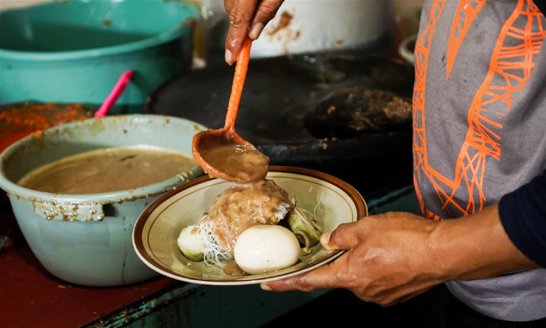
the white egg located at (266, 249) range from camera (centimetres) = 63.9
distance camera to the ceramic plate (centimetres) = 72.6
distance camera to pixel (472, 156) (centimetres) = 65.5
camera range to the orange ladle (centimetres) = 71.6
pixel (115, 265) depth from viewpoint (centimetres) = 73.5
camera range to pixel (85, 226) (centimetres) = 70.5
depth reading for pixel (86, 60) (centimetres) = 96.2
